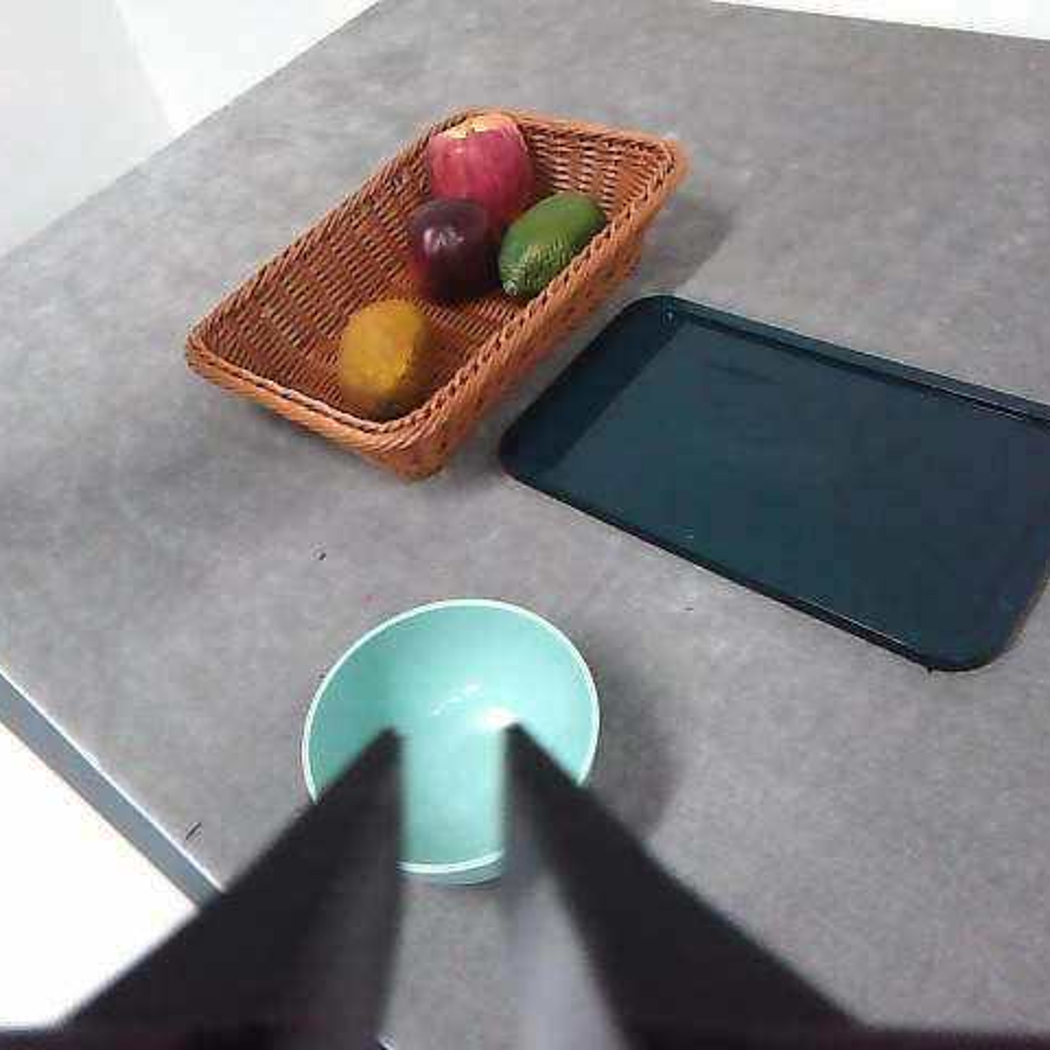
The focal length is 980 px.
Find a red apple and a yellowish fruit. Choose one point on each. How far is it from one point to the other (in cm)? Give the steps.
Red apple: at (480, 158), depth ≈ 62.2 cm
Yellowish fruit: at (388, 351), depth ≈ 55.0 cm
Difference in the image plane ≈ 14.4 cm
Depth difference = 62.2 − 55.0 = 7.2 cm
Total distance = √(difference in the image plane² + depth difference²) = √(14.4² + 7.2²) = 16.1 cm
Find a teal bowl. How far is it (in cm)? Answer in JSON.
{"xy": [453, 657], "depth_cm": 43.9}
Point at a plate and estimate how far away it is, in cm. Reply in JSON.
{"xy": [814, 471], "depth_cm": 49.6}
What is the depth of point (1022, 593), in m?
0.43
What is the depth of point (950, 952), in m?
0.35
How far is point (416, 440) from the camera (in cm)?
49.9
